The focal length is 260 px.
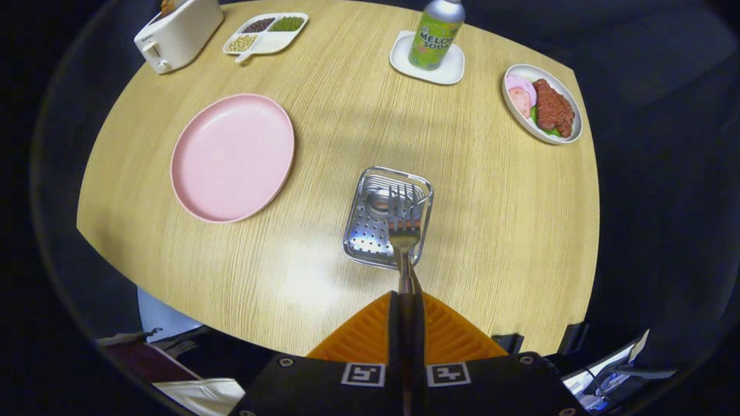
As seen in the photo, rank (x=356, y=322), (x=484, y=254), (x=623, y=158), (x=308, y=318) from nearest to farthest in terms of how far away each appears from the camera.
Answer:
(x=356, y=322) < (x=308, y=318) < (x=484, y=254) < (x=623, y=158)

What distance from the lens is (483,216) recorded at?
1.107ft

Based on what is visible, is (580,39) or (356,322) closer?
(356,322)

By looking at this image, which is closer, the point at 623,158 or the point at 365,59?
the point at 365,59

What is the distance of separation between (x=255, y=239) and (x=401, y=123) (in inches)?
10.91

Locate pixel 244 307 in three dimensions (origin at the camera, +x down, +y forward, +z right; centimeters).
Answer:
(15.4, 29.4, -17.3)

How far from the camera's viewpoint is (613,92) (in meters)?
0.441

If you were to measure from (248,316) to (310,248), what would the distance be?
146mm

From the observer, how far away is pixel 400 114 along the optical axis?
0.362 meters

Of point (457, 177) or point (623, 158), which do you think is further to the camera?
point (623, 158)

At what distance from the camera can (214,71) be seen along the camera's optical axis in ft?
1.166

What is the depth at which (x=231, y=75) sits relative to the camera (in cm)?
35.7

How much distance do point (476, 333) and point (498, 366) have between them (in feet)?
0.099

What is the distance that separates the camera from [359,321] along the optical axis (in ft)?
0.363

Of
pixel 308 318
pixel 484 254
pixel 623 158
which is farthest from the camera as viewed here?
pixel 623 158

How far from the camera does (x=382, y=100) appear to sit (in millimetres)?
365

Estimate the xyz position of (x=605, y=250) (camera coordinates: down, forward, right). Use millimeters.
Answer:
(146, 452, 602)

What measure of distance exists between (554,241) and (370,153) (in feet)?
1.076

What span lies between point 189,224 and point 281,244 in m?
0.156

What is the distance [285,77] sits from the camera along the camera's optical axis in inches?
14.27

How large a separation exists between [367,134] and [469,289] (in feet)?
0.933

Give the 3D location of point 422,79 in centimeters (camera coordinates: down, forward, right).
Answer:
(-24.6, 37.5, 8.2)

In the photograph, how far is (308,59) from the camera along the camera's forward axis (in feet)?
1.216
